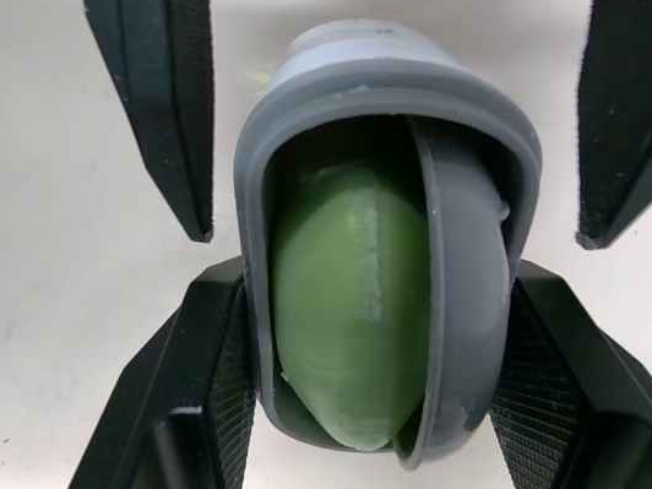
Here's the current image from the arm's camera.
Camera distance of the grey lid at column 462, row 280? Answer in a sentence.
From the lens, the grey lid at column 462, row 280 is about 0.058 metres away.
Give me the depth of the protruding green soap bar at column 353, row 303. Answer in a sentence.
Looking through the camera, the protruding green soap bar at column 353, row 303 is about 0.059 metres away.
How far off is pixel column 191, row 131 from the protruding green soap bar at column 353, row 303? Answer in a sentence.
Pixel column 191, row 131 lies at a distance from the protruding green soap bar at column 353, row 303 of about 0.036 metres.
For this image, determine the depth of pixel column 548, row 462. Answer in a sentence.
In camera coordinates, pixel column 548, row 462 has a depth of 0.063 metres.
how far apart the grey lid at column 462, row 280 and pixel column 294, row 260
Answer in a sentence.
The Euclidean distance from the grey lid at column 462, row 280 to pixel column 294, row 260 measures 0.022 metres.
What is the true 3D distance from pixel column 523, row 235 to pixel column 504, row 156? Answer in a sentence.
In the real scene, pixel column 523, row 235 and pixel column 504, row 156 are separated by 0.013 metres, point to point.
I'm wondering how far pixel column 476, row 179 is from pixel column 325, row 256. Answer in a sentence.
Measured in 3D, the distance from pixel column 325, row 256 to pixel column 476, row 179 is 0.022 metres.
